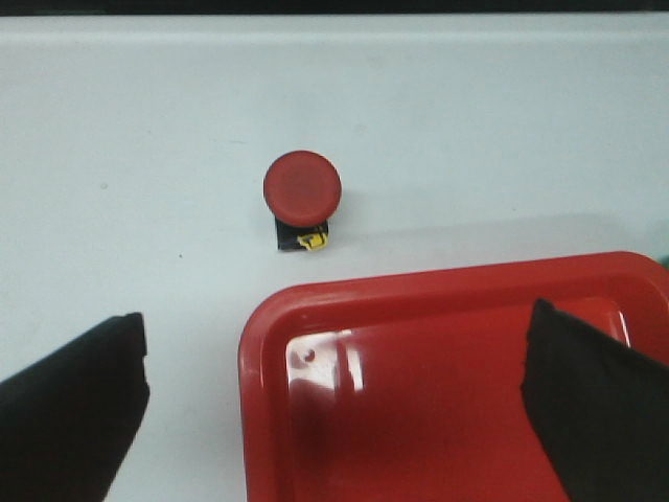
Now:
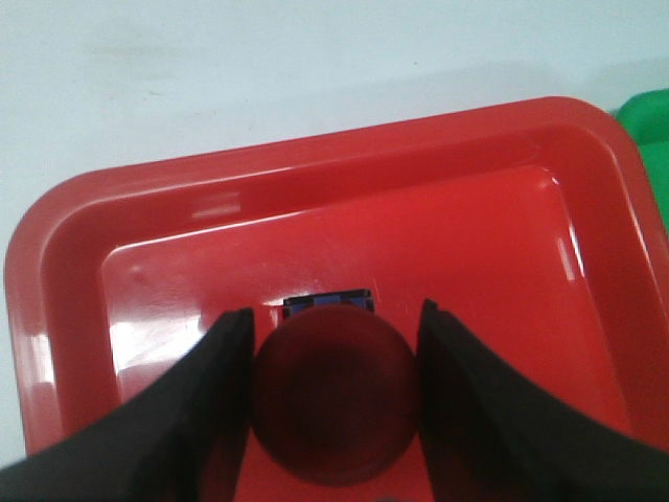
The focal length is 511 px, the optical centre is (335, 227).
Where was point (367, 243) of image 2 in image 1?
[471, 346]
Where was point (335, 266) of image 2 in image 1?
[447, 361]
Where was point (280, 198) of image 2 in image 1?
[413, 309]
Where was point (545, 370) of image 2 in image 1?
hidden
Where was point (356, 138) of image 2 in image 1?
[473, 273]
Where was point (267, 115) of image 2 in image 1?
[402, 244]
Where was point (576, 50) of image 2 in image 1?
[637, 207]
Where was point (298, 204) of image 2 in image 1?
[423, 313]
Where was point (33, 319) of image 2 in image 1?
[256, 386]
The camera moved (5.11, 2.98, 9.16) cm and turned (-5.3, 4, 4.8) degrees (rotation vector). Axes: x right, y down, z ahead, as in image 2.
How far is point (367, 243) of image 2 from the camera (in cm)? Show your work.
Match in image 1: (471, 346)
Lens distortion: small
With the camera's turn undone = (471, 346) rotated by (5.3, -4, -4.8) degrees = (439, 286)
Shift in x = 439 - 367 = 72 px
Pixels from centre = 439 - 335 = 104 px
Depth = (focal length × move right - pixels from centre × move ahead) / shift = (511 × 5.11 - 104 × 9.16) / 72 = (2611.21 - 952.64) / 72 = 1658.57 / 72 = 23.0 cm
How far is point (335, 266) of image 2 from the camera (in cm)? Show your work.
Match in image 1: (447, 361)
Lens distortion: small
With the camera's turn undone = (447, 361) rotated by (5.3, -4, -4.8) degrees = (417, 302)
Shift in x = 417 - 335 = 82 px
Pixels from centre = 417 - 335 = 82 px
Depth = (focal length × move right - pixels from centre × move ahead) / shift = (511 × 5.11 - 82 × 9.16) / 82 = (2611.21 - 751.12) / 82 = 1860.09 / 82 = 22.7 cm
